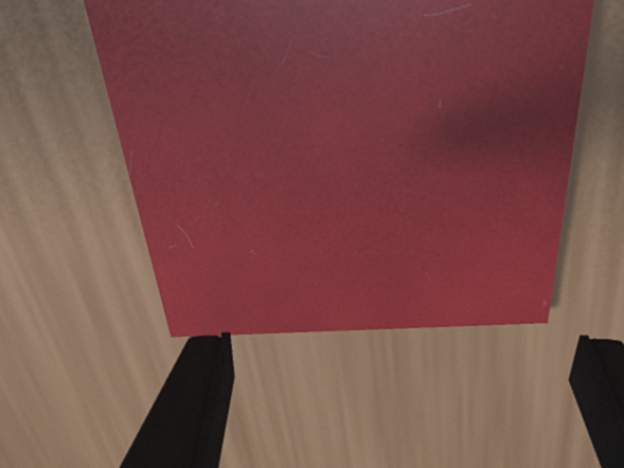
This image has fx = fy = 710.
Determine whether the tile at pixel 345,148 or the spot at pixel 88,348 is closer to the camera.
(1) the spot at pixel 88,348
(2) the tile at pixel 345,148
2
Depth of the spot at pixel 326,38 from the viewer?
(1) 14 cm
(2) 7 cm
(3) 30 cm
1
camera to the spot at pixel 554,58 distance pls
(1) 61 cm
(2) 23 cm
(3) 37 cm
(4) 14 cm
4
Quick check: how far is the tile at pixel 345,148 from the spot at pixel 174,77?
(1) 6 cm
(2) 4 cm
2
